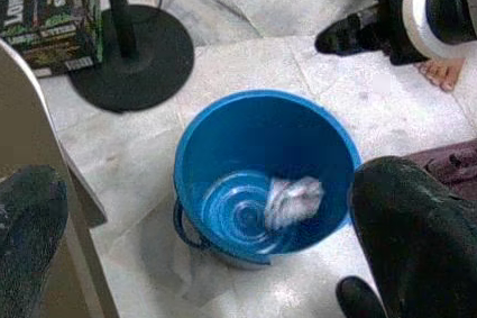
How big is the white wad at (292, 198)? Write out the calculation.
Actual size ≈ 7.3 cm
Edges: (292, 181), (294, 224)
Size in the image = sqrt((294 - 292)^2 + (224 - 181)^2) = 43 px
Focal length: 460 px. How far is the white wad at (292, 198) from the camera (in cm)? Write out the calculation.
Distance = focal length * actual size / size in the image = 460 * 7.3 / 43 = 78.1 cm
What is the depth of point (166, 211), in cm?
87.8
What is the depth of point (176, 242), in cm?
85.3
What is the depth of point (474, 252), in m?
0.066
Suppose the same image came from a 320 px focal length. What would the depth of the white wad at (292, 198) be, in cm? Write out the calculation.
Distance = focal length * actual size / size in the image = 320 * 7.3 / 43 = 54.3 cm
